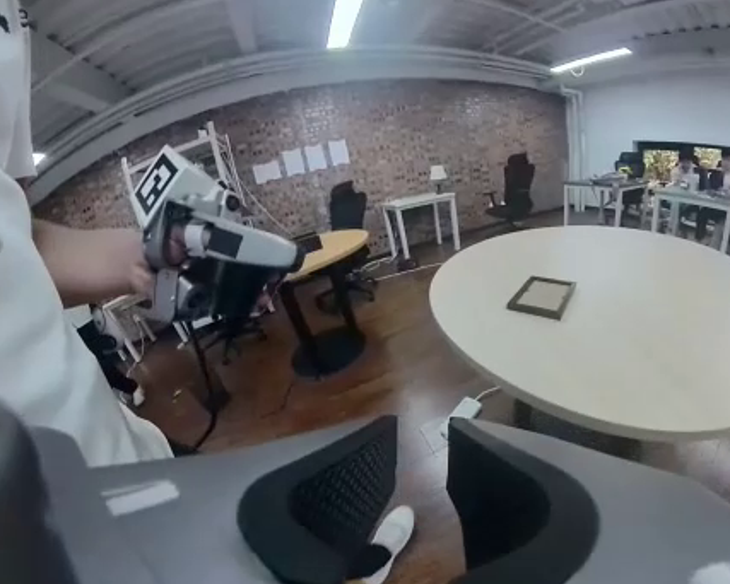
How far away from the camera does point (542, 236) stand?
2.398 ft

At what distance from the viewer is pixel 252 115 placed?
218.0 centimetres

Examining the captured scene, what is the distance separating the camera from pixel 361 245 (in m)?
1.119

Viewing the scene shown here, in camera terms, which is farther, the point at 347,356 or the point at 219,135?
the point at 219,135

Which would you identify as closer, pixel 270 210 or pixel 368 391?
pixel 368 391

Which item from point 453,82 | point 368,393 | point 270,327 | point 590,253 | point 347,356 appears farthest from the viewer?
point 453,82

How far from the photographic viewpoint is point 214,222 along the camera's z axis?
21.6 cm

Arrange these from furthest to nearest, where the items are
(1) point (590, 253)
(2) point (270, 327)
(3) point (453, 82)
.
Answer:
(3) point (453, 82), (2) point (270, 327), (1) point (590, 253)

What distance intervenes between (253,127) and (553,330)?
2820mm

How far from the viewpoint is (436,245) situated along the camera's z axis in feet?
9.481

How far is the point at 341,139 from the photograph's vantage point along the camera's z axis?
243.8 centimetres

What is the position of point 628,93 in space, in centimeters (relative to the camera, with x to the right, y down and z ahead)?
(314.0, -269.9, 175.9)

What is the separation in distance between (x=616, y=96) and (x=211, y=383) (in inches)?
200.82

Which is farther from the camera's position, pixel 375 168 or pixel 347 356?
pixel 375 168

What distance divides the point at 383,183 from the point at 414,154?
1.599 feet

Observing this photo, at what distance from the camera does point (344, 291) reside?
1.488m

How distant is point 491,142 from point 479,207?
2.867 ft

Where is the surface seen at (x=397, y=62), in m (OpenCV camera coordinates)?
(0.208, -2.427, 2.247)

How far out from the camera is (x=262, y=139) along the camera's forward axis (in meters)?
2.272

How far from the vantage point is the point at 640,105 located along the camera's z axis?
65.98 inches

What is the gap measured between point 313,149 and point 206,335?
1.926 meters

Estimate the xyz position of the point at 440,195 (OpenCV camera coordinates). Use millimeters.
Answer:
(741, -1008, 2512)

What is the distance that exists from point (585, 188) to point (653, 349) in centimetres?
435.8
